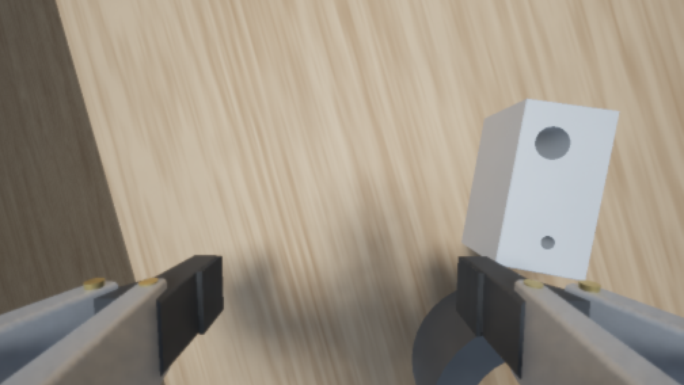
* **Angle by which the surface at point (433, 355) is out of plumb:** 0 deg
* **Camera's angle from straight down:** 5 deg
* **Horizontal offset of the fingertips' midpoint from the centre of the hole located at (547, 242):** 10.1 centimetres
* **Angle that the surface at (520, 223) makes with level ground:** 0 deg
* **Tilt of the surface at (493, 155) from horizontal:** 90 deg
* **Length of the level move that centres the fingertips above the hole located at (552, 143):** 11.7 centimetres
